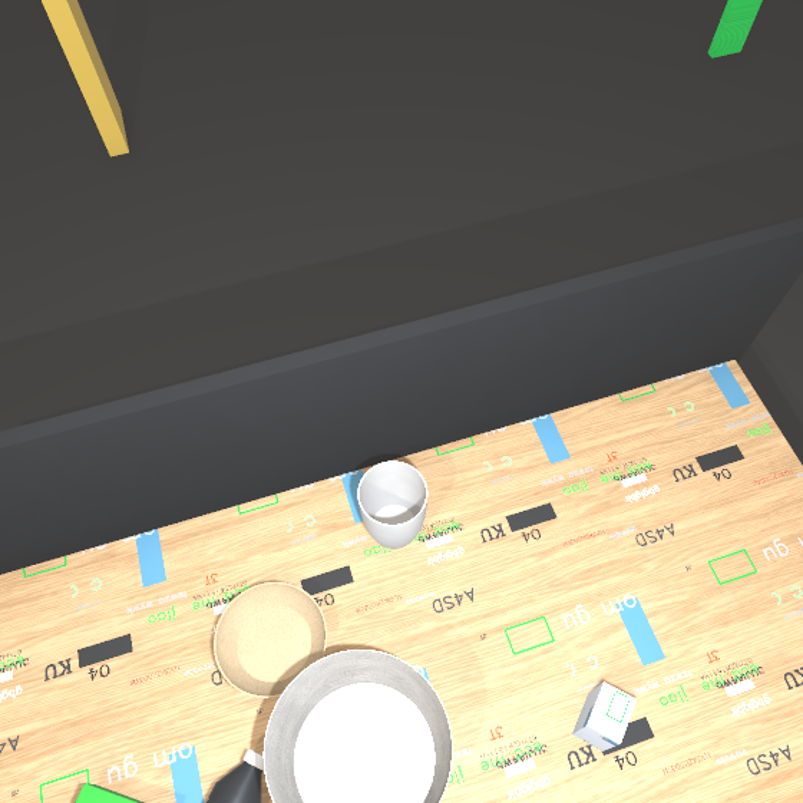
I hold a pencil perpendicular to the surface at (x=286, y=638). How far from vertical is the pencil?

About 0 degrees

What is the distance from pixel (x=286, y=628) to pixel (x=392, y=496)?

About 23 cm

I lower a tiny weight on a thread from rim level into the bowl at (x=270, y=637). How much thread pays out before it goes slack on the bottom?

About 3 cm

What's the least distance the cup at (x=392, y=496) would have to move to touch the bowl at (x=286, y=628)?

About 11 cm

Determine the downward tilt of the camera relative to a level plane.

About 61 degrees

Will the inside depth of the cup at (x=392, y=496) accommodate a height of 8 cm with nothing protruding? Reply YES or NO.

YES

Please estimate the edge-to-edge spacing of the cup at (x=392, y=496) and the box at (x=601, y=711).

About 29 cm

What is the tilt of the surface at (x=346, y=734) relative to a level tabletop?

About 0 degrees

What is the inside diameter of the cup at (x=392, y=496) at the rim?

About 8 cm

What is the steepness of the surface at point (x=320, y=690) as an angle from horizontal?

About 81 degrees

